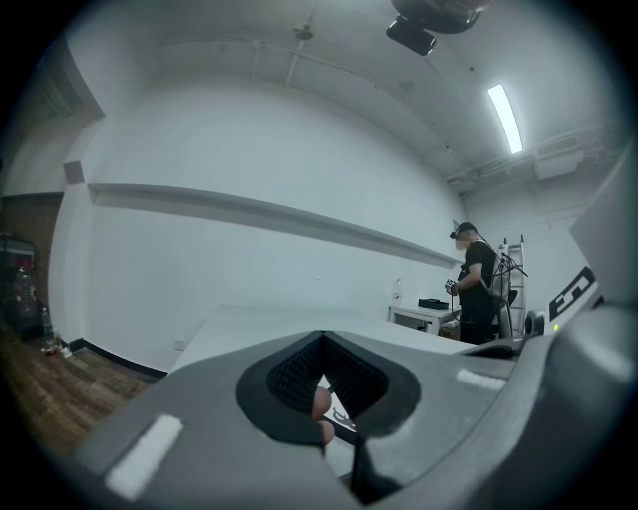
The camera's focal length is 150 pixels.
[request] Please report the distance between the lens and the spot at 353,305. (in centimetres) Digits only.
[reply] 130.7
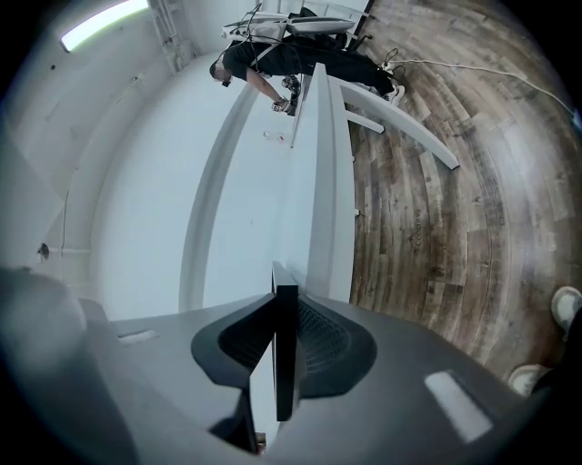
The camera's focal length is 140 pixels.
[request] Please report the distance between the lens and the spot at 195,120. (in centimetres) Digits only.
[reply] 102.7
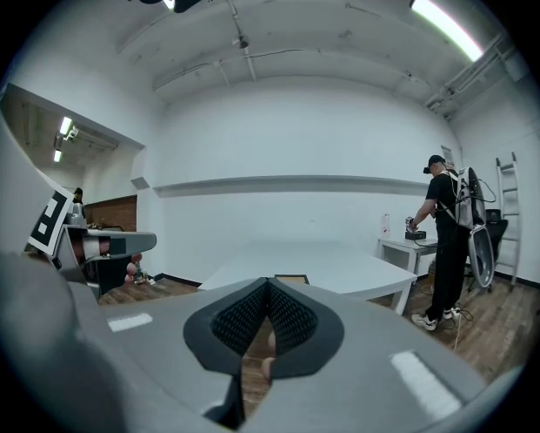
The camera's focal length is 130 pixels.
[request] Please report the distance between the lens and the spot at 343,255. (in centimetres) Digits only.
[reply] 83.1
